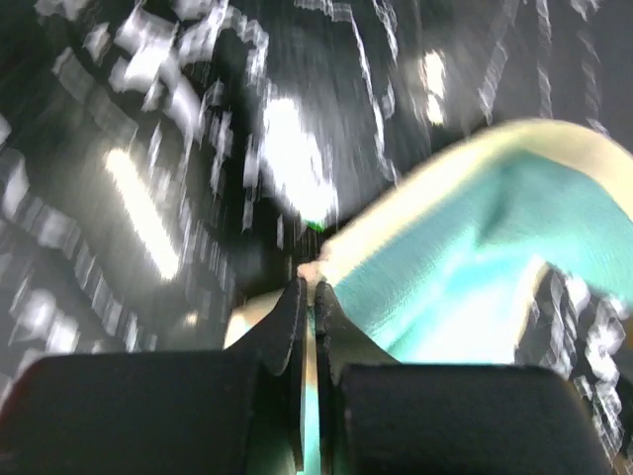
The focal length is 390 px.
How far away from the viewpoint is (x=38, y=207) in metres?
0.139

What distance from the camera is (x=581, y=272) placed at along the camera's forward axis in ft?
0.526

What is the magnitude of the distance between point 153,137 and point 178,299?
0.070 meters

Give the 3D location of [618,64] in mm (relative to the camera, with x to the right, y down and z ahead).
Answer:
(135, -79, 171)

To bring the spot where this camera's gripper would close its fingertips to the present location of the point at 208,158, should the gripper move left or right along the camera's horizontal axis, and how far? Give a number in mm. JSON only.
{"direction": "left", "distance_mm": 40}

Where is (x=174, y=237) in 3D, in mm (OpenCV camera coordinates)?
(-58, -2, 156)

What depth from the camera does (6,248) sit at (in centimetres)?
14.2

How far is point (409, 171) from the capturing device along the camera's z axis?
16.9 centimetres

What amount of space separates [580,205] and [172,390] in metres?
0.165

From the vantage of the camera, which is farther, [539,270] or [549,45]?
[539,270]

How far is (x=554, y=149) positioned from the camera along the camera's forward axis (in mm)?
153

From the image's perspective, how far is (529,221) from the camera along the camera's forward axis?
0.543 feet

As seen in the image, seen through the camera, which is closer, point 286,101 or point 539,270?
point 286,101

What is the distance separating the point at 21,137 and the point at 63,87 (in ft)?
0.075

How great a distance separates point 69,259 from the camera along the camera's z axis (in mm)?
150

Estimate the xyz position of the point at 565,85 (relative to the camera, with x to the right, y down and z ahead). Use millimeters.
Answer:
(110, -69, 169)

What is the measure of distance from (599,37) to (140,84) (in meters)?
0.187

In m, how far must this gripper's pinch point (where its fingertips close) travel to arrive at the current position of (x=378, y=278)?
0.038

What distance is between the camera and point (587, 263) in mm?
155

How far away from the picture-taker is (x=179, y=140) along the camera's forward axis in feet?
0.463

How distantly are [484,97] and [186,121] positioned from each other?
12.2 cm

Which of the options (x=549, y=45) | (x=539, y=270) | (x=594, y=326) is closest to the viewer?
(x=549, y=45)

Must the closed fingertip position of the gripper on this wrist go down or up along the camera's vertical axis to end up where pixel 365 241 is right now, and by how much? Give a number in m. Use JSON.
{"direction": "up", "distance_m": 0.019}

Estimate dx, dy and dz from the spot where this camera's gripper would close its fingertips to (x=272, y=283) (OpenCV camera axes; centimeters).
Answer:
(-1.9, 0.0, 2.7)

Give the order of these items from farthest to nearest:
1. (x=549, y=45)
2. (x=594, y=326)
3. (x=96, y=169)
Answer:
(x=594, y=326), (x=549, y=45), (x=96, y=169)

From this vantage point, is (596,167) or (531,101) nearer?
(596,167)

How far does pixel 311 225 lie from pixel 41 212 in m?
0.103
